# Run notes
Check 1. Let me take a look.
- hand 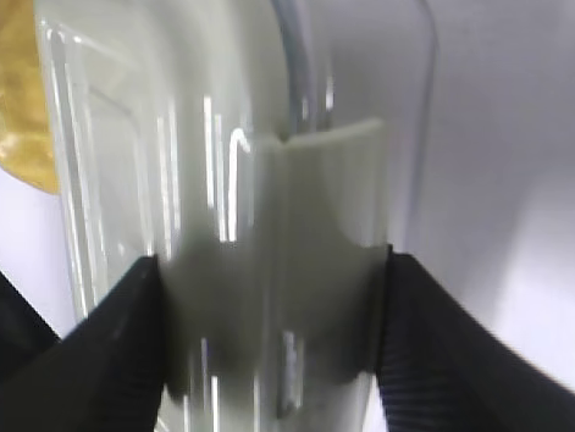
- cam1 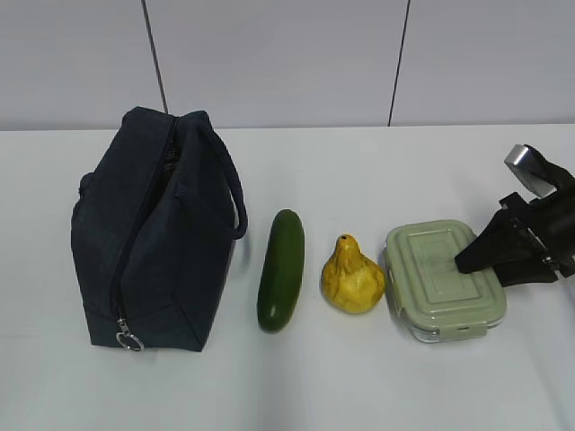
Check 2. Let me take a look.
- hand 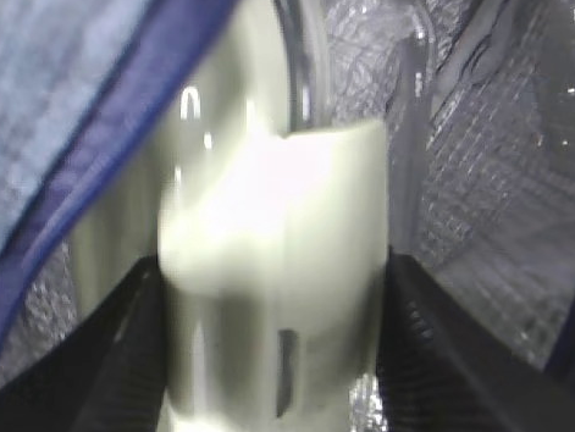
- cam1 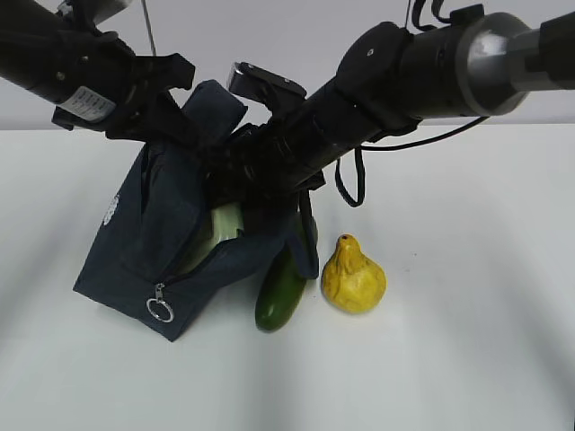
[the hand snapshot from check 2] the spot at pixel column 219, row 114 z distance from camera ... 9 cm.
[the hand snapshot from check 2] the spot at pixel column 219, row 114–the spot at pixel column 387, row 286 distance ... 4 cm.
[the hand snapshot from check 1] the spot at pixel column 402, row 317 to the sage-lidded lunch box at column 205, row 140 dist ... 4 cm.
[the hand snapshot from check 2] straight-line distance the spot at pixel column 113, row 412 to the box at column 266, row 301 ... 3 cm.
